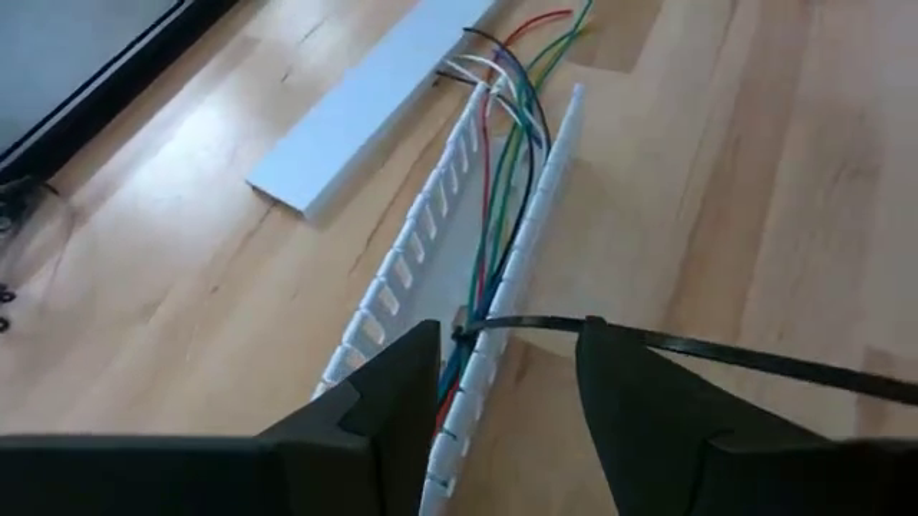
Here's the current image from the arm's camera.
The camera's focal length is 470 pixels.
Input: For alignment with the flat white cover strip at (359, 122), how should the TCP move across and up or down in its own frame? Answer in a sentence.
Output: The alignment correction needed for the flat white cover strip at (359, 122) in the gripper's frame is 7.6 centimetres to the left and 3.8 centimetres up.
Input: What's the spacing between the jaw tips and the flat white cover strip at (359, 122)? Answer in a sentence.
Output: The distance separating the flat white cover strip at (359, 122) from the fingertips is 22.2 centimetres.
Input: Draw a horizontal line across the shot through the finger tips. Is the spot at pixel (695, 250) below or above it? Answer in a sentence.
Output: The spot at pixel (695, 250) appears above the finger tips in the shot.
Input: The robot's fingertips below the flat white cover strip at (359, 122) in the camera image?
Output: Yes.
